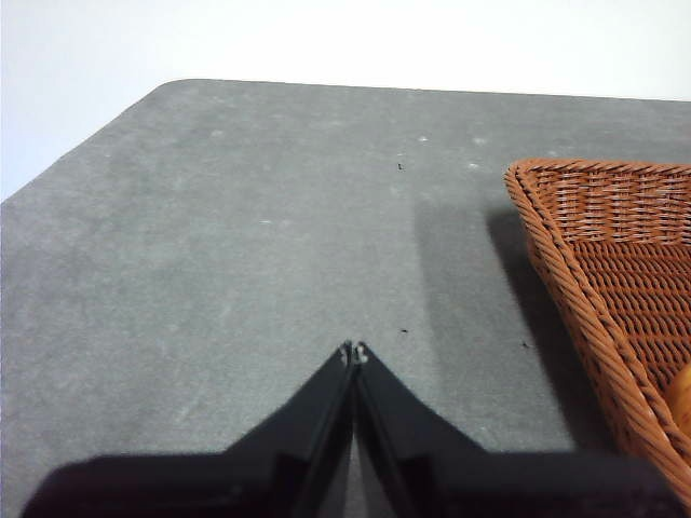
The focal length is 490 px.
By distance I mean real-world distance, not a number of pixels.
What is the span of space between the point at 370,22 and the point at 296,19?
0.10 metres

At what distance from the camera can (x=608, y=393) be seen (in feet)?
0.73

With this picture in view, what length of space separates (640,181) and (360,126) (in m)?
0.32

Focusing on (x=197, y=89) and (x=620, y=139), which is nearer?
(x=620, y=139)

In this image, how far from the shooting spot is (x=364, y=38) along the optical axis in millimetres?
688

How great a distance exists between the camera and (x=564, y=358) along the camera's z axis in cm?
28.6

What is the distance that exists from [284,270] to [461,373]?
14.3cm

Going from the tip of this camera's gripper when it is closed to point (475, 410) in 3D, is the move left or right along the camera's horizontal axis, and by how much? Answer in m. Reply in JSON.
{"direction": "right", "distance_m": 0.062}

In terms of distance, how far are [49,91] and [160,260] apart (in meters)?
0.54

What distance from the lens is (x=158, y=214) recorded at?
40.4 cm

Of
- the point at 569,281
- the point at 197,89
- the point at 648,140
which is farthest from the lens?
the point at 197,89

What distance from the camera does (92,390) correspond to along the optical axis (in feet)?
0.84

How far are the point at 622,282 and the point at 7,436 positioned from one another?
0.37m

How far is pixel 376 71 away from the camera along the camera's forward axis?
0.71 meters

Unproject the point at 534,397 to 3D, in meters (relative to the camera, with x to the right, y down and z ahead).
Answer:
(0.097, 0.074, 0.263)

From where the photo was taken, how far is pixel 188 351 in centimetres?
28.1

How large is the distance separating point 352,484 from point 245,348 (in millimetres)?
102

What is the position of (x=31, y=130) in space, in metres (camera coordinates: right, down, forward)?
(-0.482, -0.195, 0.738)

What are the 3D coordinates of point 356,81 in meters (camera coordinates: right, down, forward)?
(0.005, -0.262, 0.721)

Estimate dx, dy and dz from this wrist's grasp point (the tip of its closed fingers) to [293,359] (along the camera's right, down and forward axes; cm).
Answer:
(-3.5, 2.7, 15.5)

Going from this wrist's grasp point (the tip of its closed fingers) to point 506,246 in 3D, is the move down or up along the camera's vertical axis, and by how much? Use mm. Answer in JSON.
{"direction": "up", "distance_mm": 40}

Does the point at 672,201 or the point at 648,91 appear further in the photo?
the point at 648,91

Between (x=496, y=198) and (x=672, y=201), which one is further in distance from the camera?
(x=496, y=198)

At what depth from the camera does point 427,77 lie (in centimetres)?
71.4

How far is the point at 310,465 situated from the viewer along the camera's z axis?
7.4 cm

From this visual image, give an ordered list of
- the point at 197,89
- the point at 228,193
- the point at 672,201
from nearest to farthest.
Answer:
the point at 672,201, the point at 228,193, the point at 197,89

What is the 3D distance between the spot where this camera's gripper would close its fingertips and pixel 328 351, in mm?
164
